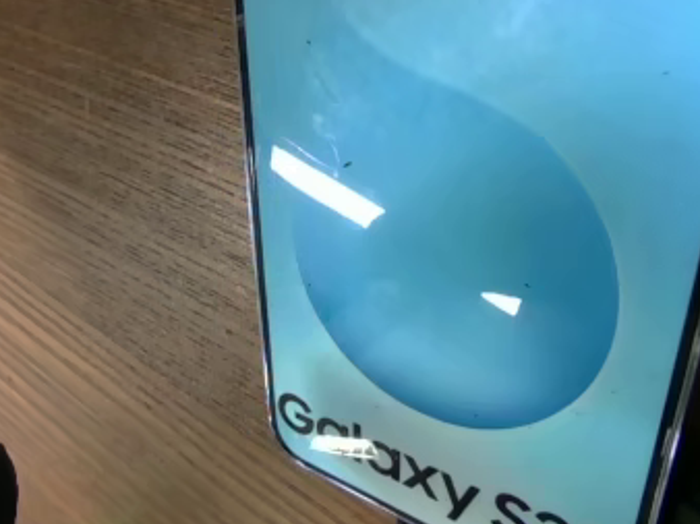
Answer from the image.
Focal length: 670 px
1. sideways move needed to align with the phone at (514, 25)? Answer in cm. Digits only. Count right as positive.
1.9
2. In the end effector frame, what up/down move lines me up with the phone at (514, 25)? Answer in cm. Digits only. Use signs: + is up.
6.2
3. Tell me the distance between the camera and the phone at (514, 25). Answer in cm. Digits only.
7.1
